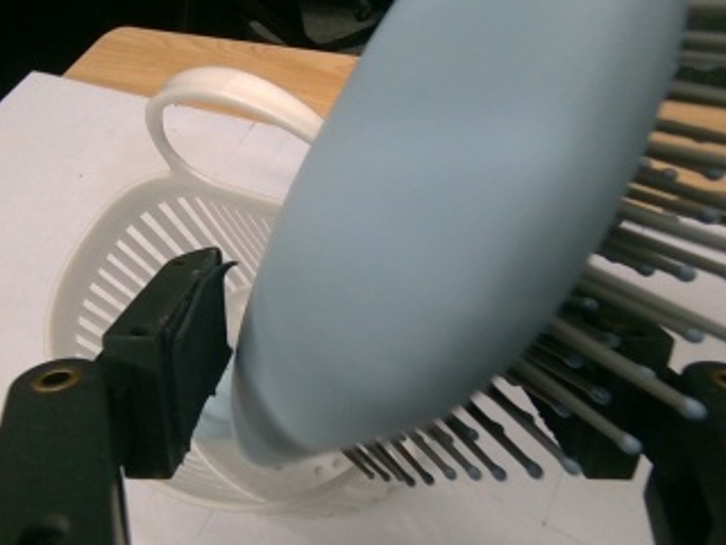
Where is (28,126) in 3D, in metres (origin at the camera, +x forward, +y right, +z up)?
(0.392, -0.283, 0.124)

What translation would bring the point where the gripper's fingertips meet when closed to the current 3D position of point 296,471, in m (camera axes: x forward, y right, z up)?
(0.092, -0.028, -0.075)

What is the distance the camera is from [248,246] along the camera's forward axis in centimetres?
20.6

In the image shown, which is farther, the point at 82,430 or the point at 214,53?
the point at 214,53

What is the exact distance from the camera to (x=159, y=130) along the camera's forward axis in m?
0.159

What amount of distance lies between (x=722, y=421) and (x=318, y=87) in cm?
35.1

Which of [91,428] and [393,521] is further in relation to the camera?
[393,521]

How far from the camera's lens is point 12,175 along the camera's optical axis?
1.180 feet

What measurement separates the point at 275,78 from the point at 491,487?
0.328m

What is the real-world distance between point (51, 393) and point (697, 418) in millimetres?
88

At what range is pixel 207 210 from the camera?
0.642 feet

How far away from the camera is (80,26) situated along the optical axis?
3.501ft

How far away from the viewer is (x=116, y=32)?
0.485m

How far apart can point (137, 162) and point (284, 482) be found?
250mm

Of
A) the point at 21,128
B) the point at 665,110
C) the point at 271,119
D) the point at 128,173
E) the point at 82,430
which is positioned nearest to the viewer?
the point at 82,430

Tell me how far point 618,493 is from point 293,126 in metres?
0.173

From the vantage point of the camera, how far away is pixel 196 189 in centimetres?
18.6

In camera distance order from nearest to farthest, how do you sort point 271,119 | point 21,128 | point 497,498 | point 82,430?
point 82,430 < point 271,119 < point 497,498 < point 21,128

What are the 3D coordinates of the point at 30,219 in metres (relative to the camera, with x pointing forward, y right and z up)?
(0.329, -0.236, 0.038)

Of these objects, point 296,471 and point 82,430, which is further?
point 296,471

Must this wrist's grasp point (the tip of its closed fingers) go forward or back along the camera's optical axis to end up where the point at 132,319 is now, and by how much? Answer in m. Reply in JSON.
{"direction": "back", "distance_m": 0.035}

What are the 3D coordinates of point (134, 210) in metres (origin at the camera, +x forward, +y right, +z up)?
(0.190, -0.092, 0.025)

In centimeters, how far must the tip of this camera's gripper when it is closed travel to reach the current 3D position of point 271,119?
5.4

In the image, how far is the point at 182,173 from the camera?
18.0cm

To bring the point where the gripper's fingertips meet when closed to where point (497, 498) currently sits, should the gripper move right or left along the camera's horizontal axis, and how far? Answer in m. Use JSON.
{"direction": "right", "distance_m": 0.052}

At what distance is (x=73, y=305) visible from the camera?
17.0 cm
